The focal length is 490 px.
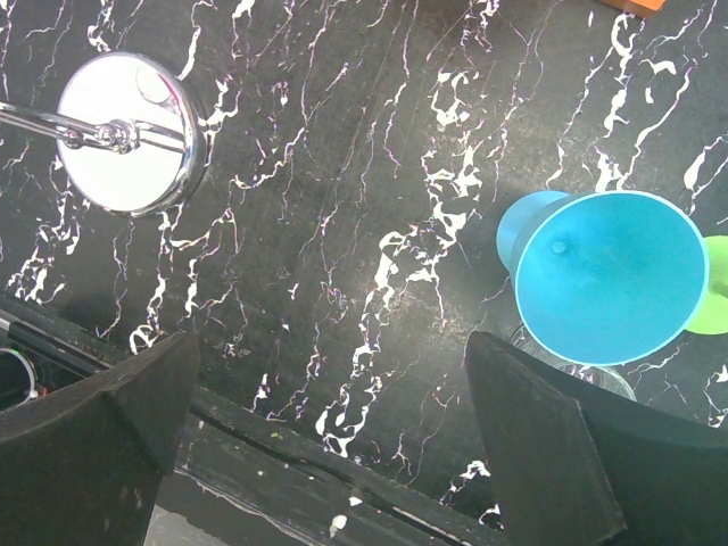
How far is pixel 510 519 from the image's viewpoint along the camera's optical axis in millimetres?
115

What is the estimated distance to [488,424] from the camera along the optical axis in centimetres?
13.0

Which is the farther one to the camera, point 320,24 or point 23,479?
point 320,24

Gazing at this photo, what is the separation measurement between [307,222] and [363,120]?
0.097 metres

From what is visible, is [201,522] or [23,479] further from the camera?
[201,522]

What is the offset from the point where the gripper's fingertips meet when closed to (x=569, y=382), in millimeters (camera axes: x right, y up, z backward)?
(57, -3, 48)

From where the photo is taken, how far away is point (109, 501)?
0.089m

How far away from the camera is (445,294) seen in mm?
419

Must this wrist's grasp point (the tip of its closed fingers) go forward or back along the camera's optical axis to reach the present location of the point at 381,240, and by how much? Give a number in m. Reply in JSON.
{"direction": "forward", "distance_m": 0.271}

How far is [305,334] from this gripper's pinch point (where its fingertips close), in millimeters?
305

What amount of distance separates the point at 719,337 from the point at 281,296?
1.155 ft

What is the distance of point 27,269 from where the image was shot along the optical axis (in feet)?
1.613

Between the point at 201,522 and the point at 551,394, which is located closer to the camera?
the point at 551,394

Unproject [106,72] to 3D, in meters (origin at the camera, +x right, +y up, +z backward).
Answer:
(-0.222, 0.173, -0.412)

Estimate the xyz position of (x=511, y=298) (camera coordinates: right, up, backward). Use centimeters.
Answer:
(12.0, -2.1, -41.0)

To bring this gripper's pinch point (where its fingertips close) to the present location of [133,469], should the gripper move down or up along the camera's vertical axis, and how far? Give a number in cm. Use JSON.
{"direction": "down", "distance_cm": 2.2}

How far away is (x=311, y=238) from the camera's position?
0.431 metres

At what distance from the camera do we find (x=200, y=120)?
0.428 meters

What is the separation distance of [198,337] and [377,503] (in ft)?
0.768

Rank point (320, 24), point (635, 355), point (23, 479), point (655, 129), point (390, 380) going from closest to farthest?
point (23, 479) → point (635, 355) → point (655, 129) → point (320, 24) → point (390, 380)

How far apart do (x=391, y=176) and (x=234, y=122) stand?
0.145 m

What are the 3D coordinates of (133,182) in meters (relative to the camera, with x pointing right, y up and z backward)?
(-0.205, 0.080, -0.427)

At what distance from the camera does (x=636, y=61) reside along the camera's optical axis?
0.363 m

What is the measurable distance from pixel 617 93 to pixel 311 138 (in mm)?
234

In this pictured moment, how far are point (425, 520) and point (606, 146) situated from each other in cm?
36.0

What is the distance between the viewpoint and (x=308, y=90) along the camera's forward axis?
1.337ft

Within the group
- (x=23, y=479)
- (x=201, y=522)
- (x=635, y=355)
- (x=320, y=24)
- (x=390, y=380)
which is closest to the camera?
(x=23, y=479)
